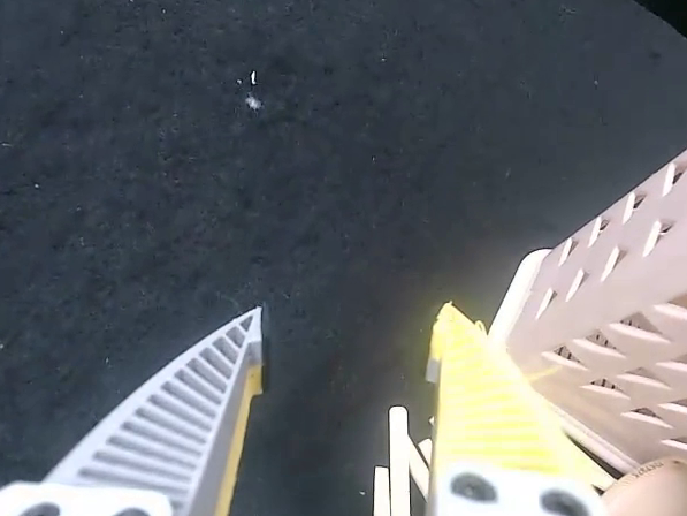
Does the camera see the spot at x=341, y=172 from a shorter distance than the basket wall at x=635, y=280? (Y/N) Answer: N
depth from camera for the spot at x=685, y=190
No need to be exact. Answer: around 142 mm
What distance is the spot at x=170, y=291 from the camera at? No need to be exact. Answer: around 177 mm
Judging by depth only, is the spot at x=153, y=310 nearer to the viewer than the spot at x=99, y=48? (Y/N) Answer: Y
